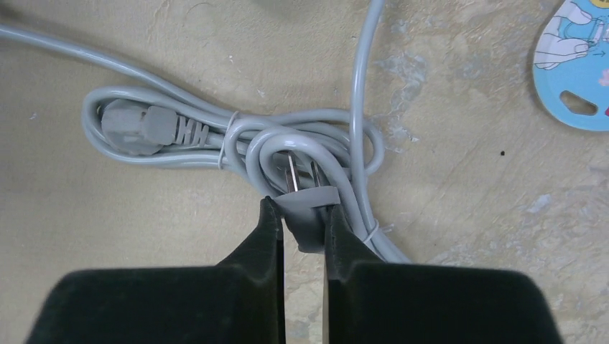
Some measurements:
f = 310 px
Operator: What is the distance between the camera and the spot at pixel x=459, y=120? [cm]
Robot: 19.1 centimeters.
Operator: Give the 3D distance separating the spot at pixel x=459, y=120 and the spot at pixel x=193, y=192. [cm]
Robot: Looks like 18.0 centimeters.
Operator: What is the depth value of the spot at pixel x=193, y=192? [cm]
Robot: 21.4 centimeters.
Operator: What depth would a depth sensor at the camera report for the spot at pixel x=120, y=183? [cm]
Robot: About 21.5 centimeters from the camera.
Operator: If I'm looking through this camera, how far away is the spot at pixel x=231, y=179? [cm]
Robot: Roughly 21.0 centimeters from the viewpoint.
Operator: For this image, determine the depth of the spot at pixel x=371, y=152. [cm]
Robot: It's 19.9 centimeters away.
